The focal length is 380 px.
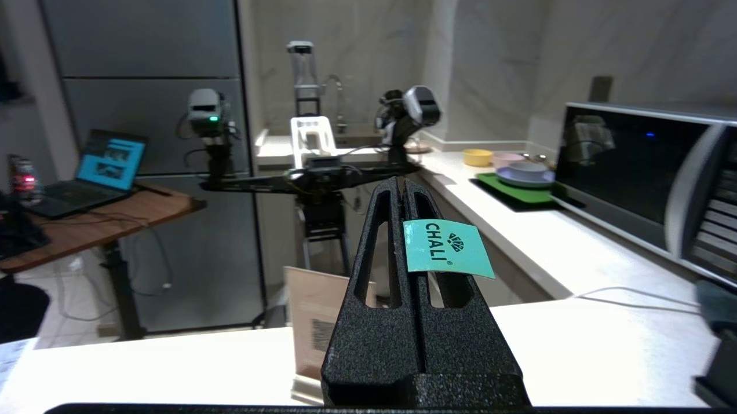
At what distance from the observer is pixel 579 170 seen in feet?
2.89

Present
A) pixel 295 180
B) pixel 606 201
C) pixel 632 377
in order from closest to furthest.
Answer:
pixel 632 377 < pixel 606 201 < pixel 295 180

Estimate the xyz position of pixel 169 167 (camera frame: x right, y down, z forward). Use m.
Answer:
(-0.806, -0.159, 1.523)

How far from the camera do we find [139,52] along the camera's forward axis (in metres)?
1.36

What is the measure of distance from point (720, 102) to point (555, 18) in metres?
0.72

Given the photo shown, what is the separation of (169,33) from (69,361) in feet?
4.11

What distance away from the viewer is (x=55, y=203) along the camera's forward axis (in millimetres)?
1118

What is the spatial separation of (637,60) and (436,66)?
78.3cm

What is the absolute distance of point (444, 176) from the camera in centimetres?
129.1

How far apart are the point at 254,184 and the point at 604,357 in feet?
3.67

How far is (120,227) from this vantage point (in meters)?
1.01

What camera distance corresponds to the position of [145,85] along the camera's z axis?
4.597 feet

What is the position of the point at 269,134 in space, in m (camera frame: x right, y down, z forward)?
(-0.540, -0.397, 2.056)

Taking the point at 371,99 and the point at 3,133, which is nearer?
the point at 371,99

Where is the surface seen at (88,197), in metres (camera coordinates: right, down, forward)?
(-0.881, -0.031, 1.179)

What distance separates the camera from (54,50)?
129.0 cm

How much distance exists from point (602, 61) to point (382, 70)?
3.639 ft

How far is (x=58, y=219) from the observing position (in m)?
1.05

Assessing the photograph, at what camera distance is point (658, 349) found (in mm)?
504

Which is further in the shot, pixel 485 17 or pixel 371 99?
pixel 371 99

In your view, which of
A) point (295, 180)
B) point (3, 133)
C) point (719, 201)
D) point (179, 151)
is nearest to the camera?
point (719, 201)

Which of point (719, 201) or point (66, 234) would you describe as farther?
point (66, 234)

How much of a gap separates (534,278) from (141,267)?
1.62 m
